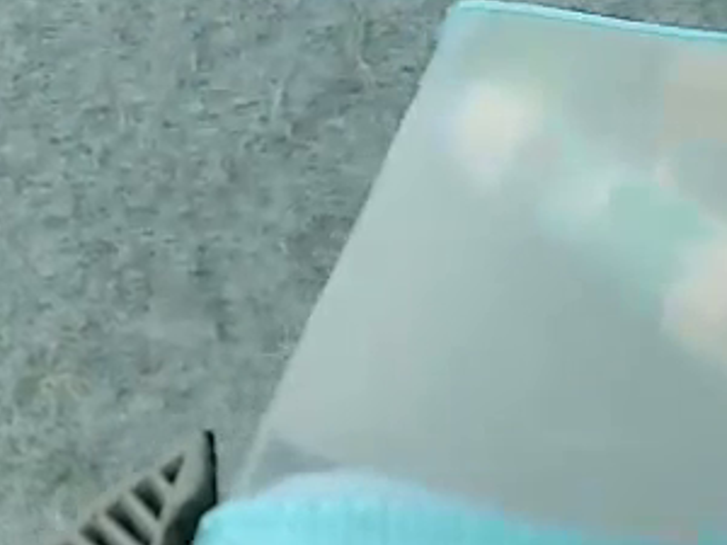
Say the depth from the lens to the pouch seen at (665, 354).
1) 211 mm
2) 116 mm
1)

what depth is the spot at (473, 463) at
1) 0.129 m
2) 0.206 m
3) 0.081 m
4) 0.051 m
2)

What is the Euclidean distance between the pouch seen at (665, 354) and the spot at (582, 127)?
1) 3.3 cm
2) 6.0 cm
2)

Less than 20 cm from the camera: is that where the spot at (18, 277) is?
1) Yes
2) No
2)

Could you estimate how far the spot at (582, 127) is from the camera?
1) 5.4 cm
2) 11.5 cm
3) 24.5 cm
3)

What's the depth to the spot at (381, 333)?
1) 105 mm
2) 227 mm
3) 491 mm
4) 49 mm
2)

